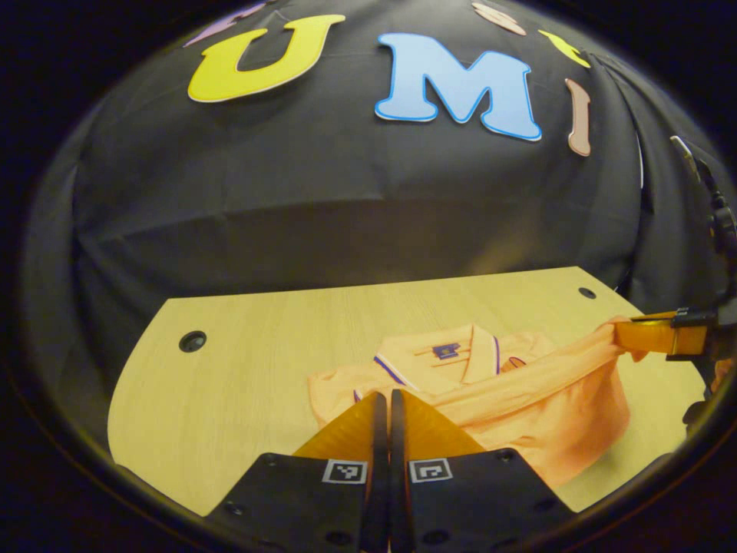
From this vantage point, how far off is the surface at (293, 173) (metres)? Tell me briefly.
It's 0.384 meters away.
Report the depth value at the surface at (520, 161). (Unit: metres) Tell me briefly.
It's 0.393 meters away.
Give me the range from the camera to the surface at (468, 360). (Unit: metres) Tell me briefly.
The camera is 0.292 meters from the surface at (468, 360).
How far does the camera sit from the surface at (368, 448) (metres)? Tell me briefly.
About 0.074 meters.
